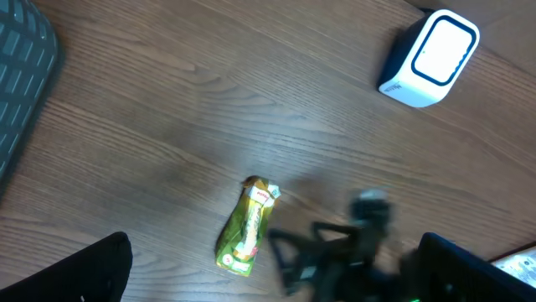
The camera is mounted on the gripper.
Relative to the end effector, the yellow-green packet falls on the left.
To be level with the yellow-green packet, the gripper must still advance 22.0 cm.
